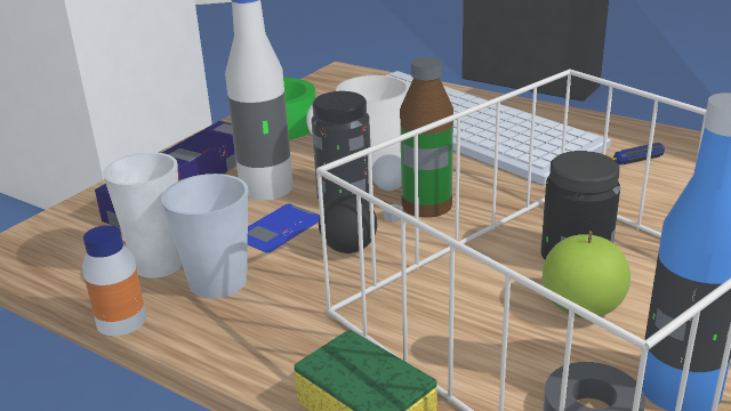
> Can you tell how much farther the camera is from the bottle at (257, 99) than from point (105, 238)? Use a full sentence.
The additional distance from the camera to the bottle at (257, 99), beyond point (105, 238), is 17.5 cm.
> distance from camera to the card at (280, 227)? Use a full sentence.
The distance from the camera to the card at (280, 227) is 85.6 cm.
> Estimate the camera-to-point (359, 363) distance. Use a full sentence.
From the lens, point (359, 363) is about 60.8 cm away.
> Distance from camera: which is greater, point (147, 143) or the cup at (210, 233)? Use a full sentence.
Of point (147, 143) and the cup at (210, 233), the more distant from the viewpoint is point (147, 143).
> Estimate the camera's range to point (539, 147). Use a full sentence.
Seen from the camera, point (539, 147) lies at a depth of 96.1 cm.
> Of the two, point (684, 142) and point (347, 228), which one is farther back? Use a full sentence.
Checking point (684, 142) against point (347, 228), the farther from the camera turns out to be point (684, 142).
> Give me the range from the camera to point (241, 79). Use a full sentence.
From the viewpoint of this photo, point (241, 79) is 84.5 cm away.
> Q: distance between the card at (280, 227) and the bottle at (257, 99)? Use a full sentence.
Taking depth into account, the card at (280, 227) and the bottle at (257, 99) are 13.4 cm apart.
